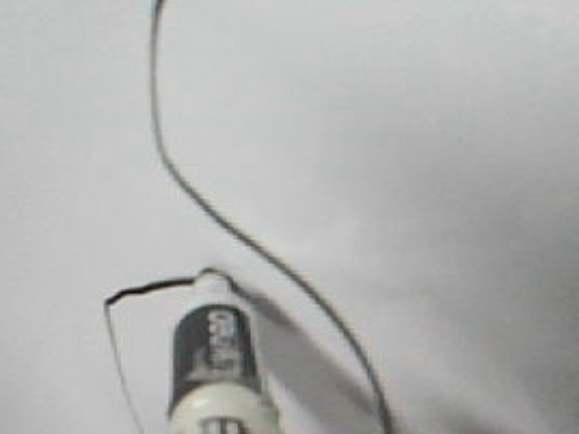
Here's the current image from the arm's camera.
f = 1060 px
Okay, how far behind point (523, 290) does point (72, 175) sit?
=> Around 9.3 cm deeper.
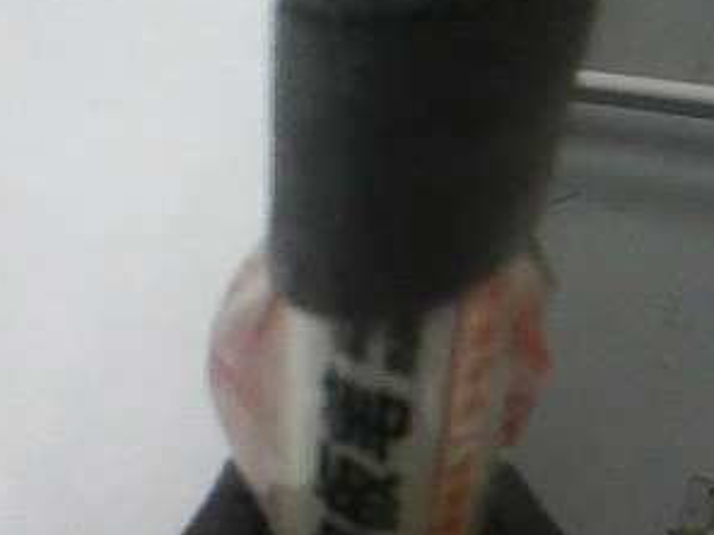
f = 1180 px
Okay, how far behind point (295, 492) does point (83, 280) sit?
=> Around 26.7 cm deeper.
